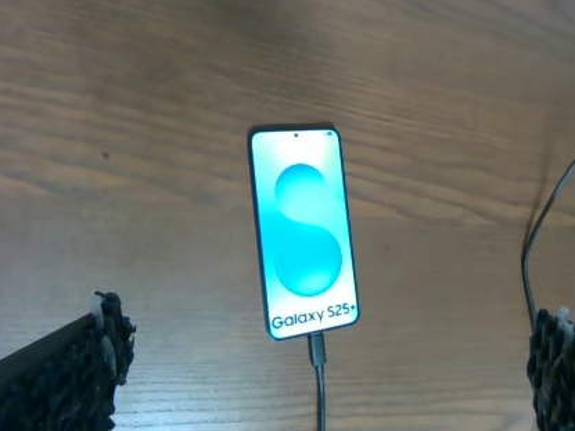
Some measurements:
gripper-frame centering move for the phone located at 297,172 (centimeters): 2.8 to the left; 7.4 down
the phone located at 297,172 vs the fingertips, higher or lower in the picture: higher
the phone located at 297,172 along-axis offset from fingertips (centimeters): 24.4
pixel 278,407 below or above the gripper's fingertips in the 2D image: below
